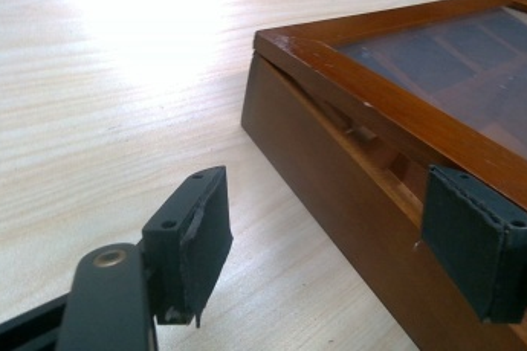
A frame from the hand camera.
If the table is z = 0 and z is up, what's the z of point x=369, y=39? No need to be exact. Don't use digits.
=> Five centimetres.
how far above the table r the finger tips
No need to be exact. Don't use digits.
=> Six centimetres.
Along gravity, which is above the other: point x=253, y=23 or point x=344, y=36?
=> Point x=344, y=36.
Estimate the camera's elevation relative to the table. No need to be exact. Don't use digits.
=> Fourteen centimetres.
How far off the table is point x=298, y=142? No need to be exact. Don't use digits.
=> Three centimetres.
